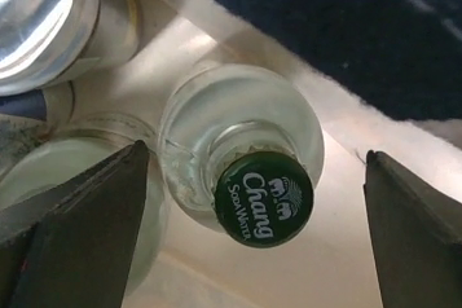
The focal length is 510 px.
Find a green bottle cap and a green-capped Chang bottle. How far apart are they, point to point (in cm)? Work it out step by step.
Green bottle cap: pixel (264, 196), depth ≈ 13.4 cm
Green-capped Chang bottle: pixel (241, 135), depth ≈ 15.2 cm
Gap across the image ≈ 1.6 cm
Depth gap = 15.2 - 13.4 = 1.8 cm
Total distance = √(gap across the image² + depth gap²) = √(1.6² + 1.8²) = 2.4 cm
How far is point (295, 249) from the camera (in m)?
0.314
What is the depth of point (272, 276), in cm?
31.3
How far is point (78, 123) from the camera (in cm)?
23.9
